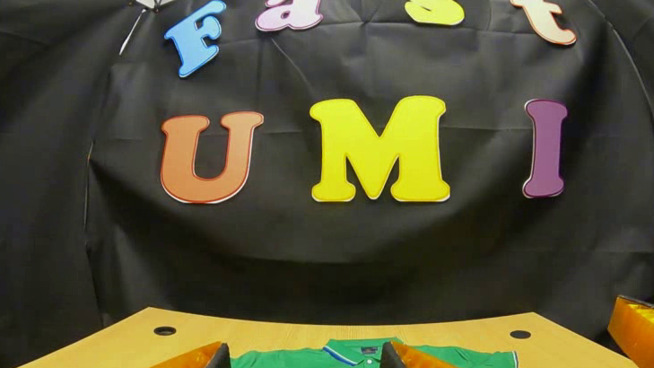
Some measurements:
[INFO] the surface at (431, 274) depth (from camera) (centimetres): 63.5
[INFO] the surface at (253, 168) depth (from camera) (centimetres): 70.7
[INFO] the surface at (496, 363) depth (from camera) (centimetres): 35.7
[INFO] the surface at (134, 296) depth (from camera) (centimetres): 67.9
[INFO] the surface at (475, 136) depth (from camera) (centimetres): 60.8
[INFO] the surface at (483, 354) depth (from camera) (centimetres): 40.0
